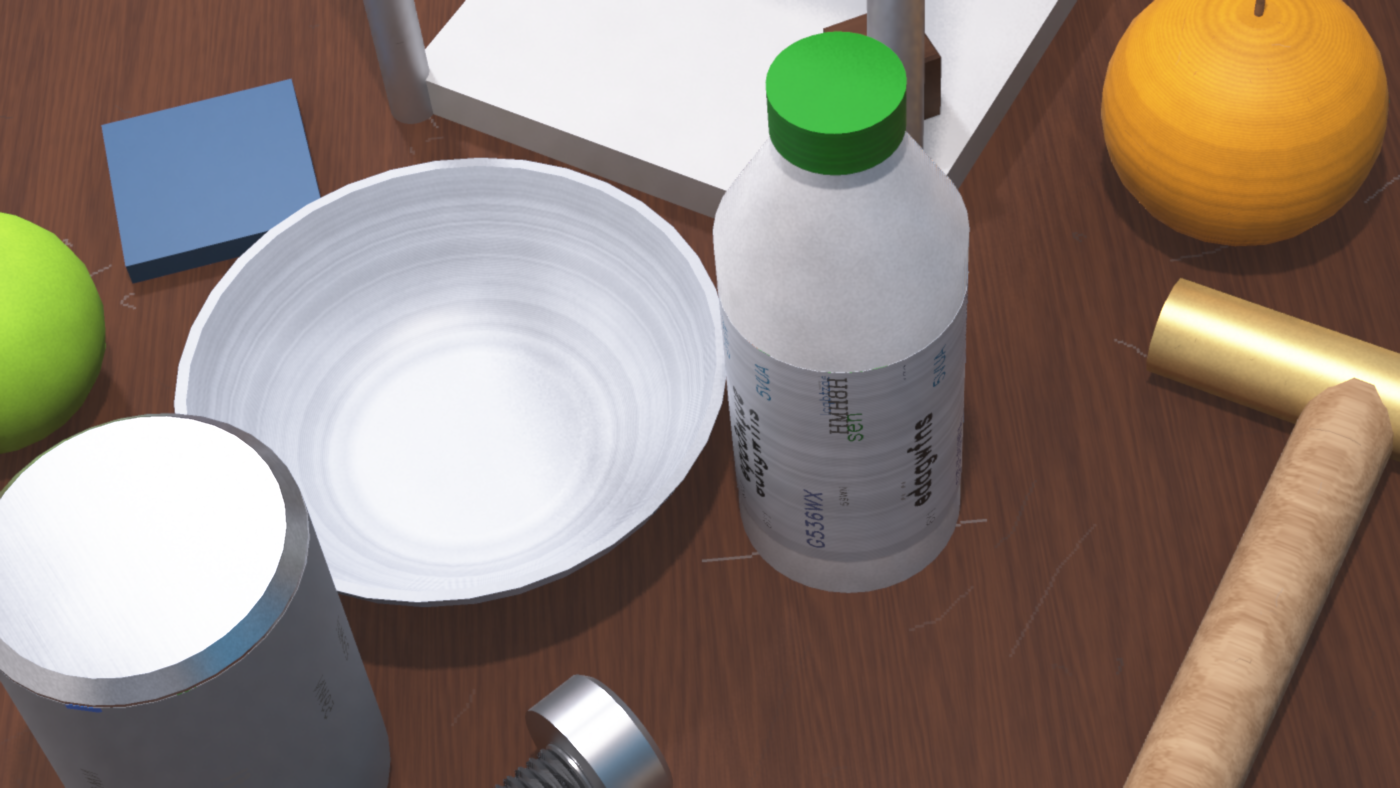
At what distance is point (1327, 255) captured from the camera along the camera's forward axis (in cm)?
66.8

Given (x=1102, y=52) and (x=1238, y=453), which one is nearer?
(x=1238, y=453)

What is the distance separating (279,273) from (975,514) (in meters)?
0.200

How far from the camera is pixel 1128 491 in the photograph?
0.625m

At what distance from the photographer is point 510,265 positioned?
666 millimetres

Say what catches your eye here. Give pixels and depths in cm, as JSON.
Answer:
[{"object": "tile", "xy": [207, 178], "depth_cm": 70.5}, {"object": "bottle", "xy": [844, 324], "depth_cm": 52.4}]

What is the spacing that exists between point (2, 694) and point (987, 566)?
25.6cm

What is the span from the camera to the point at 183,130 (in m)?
0.717

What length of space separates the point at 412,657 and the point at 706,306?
0.119 m

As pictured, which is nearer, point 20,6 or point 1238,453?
point 1238,453

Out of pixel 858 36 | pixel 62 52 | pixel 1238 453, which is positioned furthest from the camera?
pixel 62 52

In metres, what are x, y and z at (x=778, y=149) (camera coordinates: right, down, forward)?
(0.017, -0.052, 0.510)

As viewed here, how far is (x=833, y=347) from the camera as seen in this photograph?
53.0 centimetres

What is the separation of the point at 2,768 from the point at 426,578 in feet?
0.381

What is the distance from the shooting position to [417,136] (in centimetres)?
72.0

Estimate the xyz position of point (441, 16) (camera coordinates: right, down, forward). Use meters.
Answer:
(-0.082, -0.119, 0.751)

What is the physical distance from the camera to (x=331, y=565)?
0.606m

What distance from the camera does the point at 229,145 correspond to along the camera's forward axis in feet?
2.337
